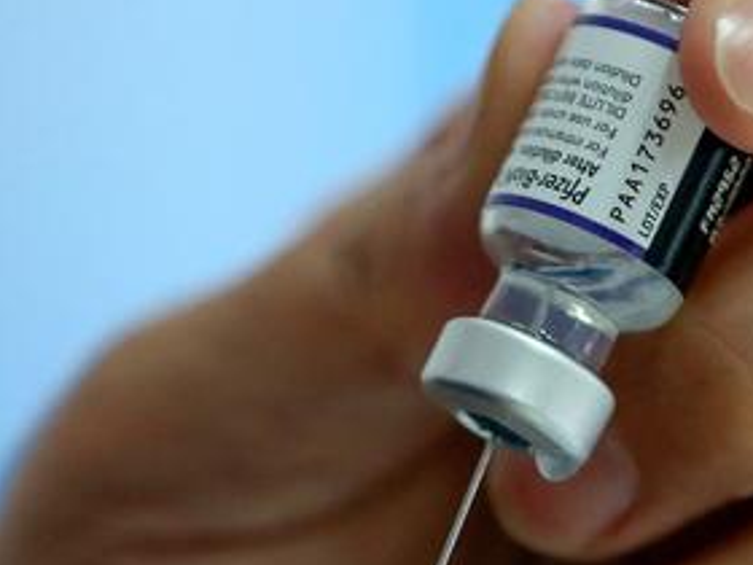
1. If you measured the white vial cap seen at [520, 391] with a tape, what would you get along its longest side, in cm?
Maybe 1.3 cm.
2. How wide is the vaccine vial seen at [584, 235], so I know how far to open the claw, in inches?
Best guess: 0.6 in.
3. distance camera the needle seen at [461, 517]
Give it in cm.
18.8 cm or so.
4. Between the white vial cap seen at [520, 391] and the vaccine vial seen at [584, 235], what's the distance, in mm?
Roughly 12 mm.
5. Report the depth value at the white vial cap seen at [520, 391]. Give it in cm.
Somewhere near 17.2 cm.
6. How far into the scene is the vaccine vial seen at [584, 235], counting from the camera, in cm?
Roughly 17.2 cm.
